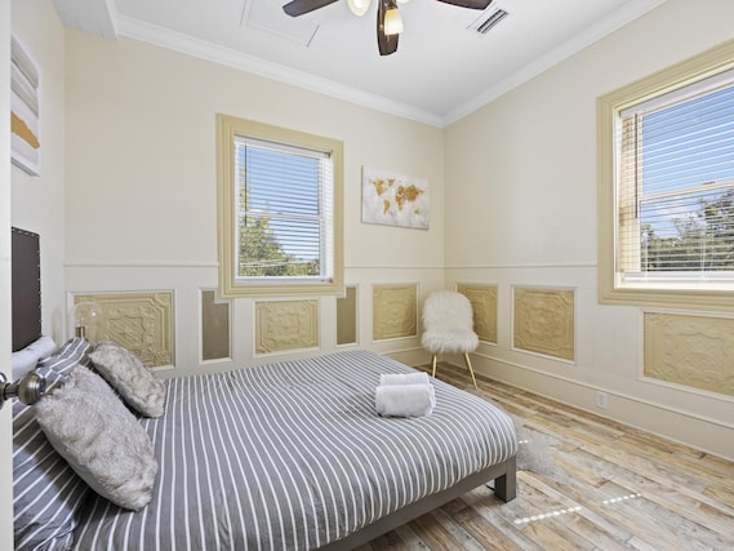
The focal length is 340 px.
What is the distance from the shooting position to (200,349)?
9.33 feet

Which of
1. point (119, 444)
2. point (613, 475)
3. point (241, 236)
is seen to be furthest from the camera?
point (241, 236)

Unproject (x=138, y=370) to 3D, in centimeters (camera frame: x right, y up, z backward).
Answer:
(-116, -49, -178)

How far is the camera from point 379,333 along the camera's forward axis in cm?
368

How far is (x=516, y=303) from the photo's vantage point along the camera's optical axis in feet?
10.5

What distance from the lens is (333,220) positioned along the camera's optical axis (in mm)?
3415

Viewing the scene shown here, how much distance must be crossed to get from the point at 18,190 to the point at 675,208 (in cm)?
385

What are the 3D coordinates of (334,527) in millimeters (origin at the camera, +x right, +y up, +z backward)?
(-106, -852, -1146)

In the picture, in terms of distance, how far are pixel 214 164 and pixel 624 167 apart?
326cm

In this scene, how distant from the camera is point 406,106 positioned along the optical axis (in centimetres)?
376

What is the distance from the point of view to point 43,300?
2.05 m

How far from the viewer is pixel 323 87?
3308mm

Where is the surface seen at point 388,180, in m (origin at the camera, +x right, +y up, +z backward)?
(0.25, 1.06, -3.70)

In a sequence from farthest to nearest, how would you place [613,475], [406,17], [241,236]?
1. [241,236]
2. [406,17]
3. [613,475]

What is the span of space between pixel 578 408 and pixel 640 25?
9.40ft

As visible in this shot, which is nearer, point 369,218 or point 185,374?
point 185,374

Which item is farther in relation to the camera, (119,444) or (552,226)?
(552,226)

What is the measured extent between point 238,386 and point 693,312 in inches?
116

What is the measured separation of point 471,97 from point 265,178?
7.70ft

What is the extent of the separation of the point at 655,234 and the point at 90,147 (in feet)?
13.4

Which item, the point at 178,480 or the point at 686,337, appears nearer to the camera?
the point at 178,480

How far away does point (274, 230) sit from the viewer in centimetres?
324

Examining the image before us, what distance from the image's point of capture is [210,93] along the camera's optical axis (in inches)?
113
